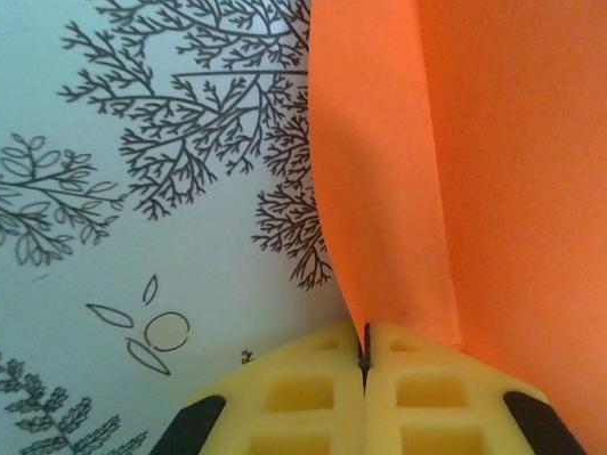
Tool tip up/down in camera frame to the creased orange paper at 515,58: up
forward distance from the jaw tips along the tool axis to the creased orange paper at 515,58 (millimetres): 12
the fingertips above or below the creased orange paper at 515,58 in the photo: below
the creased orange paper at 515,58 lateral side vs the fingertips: right
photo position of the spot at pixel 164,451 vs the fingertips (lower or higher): lower
